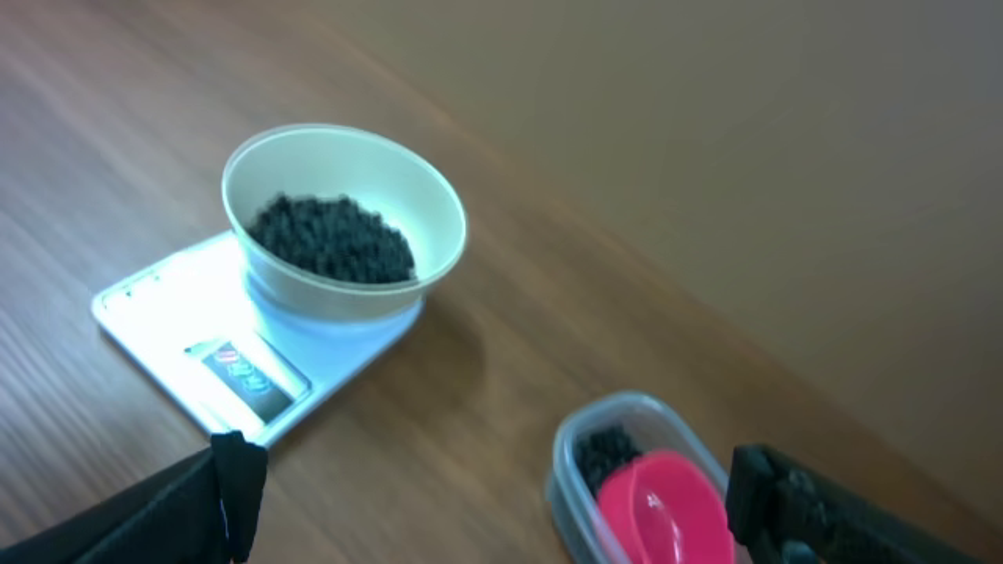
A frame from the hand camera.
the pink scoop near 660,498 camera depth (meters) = 0.355
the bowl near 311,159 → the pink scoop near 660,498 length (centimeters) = 36.5
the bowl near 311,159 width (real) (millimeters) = 162
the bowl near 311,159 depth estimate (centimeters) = 40.2
